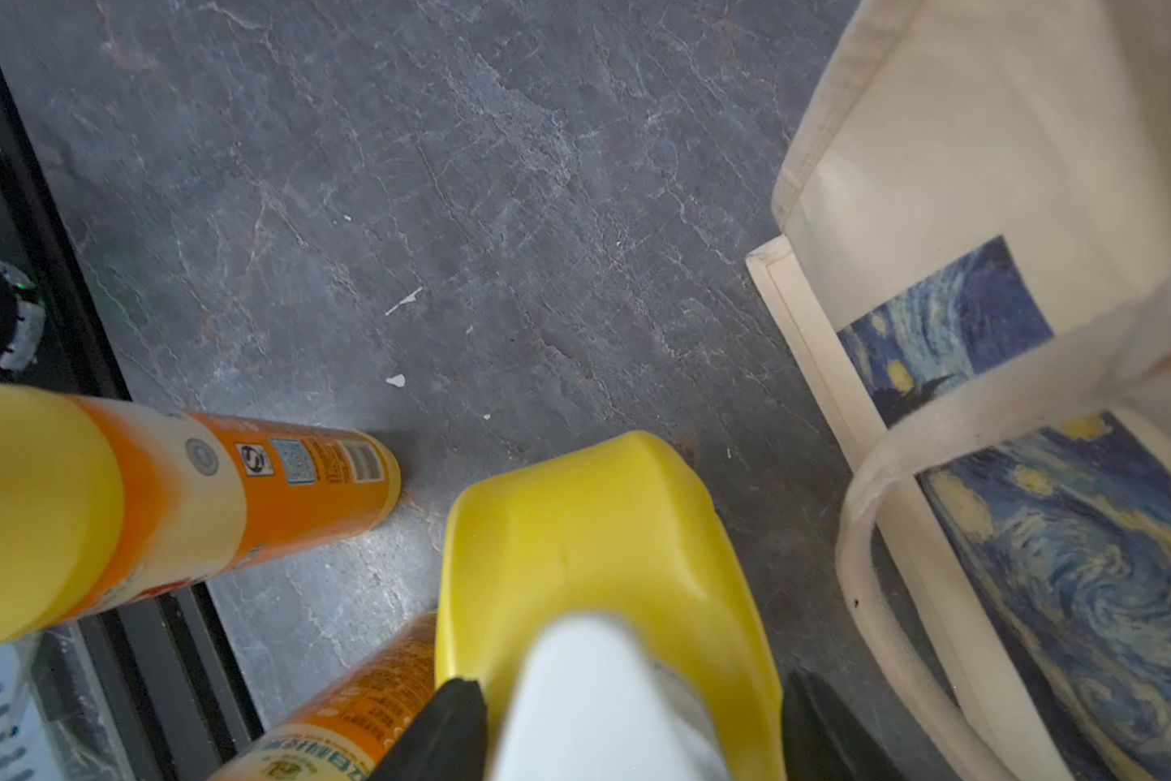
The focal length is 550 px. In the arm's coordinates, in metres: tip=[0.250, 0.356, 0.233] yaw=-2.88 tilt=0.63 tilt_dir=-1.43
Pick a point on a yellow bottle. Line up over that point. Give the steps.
Yellow bottle: pixel (50, 507)
Going straight down, the gripper lands at: (602, 553)
Gap right in the image ≈ -0.123 m
Gap up in the image ≈ 0.029 m
Image right, in the arm's axes = (cos(yaw), sin(yaw)) = (cos(-2.88), sin(-2.88)) = (-0.966, -0.259)
Image up, in the arm's axes = (-sin(yaw), cos(yaw)) = (0.259, -0.966)
Move = gap right × image right + gap up × image up = -0.123 × (-0.966, -0.259) + 0.029 × (0.259, -0.966) = (0.126, 0.004) m
Target = tip + move = (0.250, 0.356) + (0.126, 0.004) = (0.376, 0.360) m
Distance to move = √(0.126² + 0.004²) = 0.126 m
Lined up already (within 0.02 m)? 0.126 ≥ 0.02, so no
